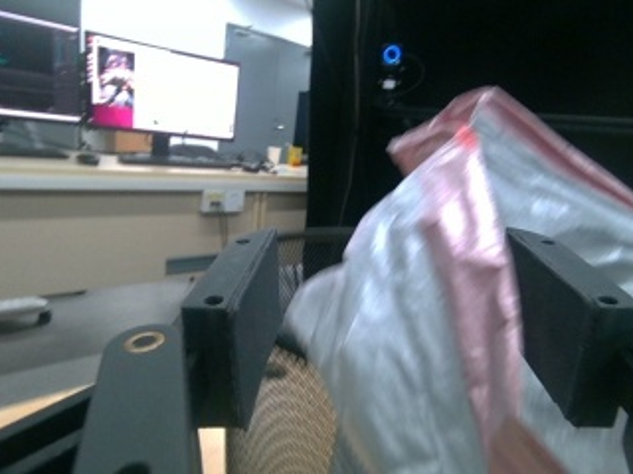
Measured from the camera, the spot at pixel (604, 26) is 1.045 m away.
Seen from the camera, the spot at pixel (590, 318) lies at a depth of 0.067 m.
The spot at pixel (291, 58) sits 5.133 m from the camera.
